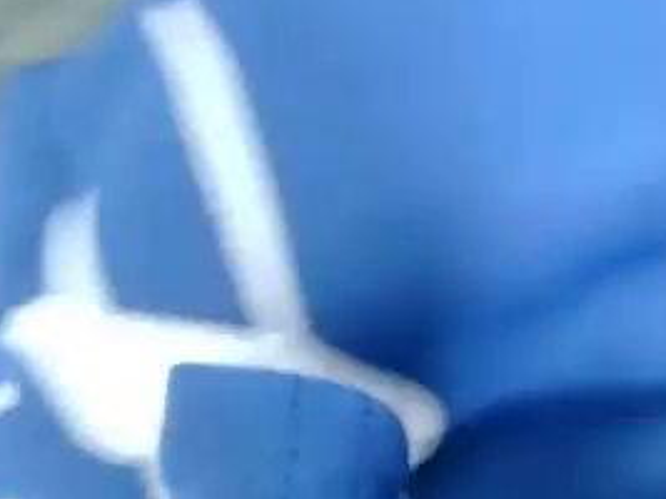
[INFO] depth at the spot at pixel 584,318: 13.1 centimeters
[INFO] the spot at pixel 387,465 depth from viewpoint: 12.2 centimeters
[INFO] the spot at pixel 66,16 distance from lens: 14.4 centimeters
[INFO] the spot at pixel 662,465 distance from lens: 13.1 centimeters
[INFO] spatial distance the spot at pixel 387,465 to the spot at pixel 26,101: 6.5 centimeters
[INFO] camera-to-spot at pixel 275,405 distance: 11.9 centimeters
